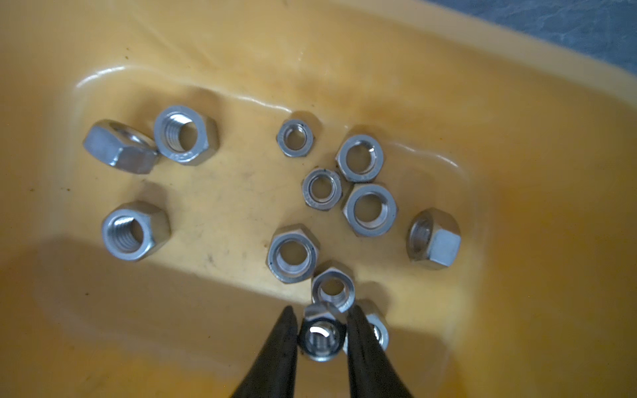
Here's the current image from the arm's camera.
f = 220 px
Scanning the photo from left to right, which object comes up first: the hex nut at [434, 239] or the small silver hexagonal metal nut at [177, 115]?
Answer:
the small silver hexagonal metal nut
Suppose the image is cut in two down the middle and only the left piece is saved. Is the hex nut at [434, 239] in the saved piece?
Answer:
no
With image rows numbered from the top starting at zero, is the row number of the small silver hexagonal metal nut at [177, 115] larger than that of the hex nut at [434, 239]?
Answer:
no
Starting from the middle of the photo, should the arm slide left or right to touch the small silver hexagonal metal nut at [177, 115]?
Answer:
left
